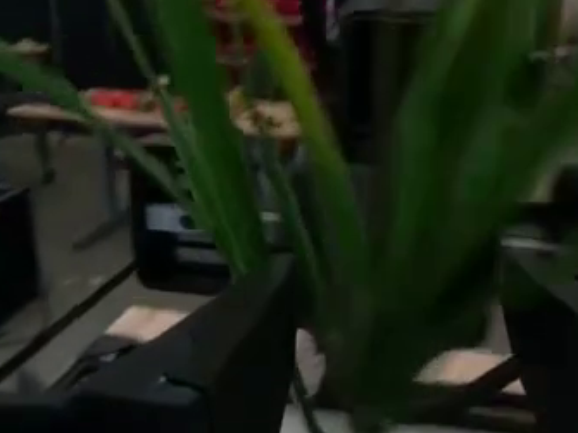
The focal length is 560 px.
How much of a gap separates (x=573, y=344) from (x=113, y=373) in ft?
0.20

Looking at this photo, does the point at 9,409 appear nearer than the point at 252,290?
Yes

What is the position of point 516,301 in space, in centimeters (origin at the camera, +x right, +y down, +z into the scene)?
(4.1, 1.5, 9.7)

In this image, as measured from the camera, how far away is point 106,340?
2.966 feet

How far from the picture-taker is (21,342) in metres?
2.52

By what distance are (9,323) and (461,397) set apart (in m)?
2.42

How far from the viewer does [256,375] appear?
7.7cm

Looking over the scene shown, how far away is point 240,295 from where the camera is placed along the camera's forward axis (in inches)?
3.36

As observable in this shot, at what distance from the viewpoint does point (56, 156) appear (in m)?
5.06

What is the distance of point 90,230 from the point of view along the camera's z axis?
3537 mm

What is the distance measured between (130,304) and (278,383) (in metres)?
2.82

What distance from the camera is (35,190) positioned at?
4207 mm

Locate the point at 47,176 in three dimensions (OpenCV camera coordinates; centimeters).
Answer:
(-182.1, -31.0, 448.5)

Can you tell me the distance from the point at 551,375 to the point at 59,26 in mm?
4917

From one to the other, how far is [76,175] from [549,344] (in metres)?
4.79

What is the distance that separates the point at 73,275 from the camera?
309.1cm

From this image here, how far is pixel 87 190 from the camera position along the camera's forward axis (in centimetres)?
420.8

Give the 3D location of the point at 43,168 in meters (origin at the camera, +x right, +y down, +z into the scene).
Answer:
(-1.829, -0.372, 4.439)
